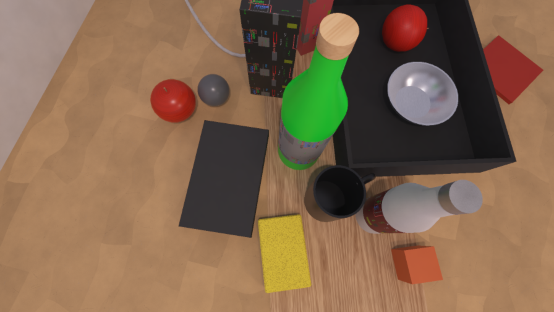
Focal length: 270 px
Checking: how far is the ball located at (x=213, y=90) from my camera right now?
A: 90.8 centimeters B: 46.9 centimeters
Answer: B
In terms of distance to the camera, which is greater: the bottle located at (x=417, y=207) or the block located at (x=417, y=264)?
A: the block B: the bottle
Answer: A
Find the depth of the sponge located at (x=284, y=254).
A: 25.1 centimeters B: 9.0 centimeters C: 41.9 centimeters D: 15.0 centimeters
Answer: C
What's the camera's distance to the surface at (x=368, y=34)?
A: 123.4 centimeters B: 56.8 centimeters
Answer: B
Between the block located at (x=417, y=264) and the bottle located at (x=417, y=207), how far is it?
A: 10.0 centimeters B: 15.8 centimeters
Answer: B
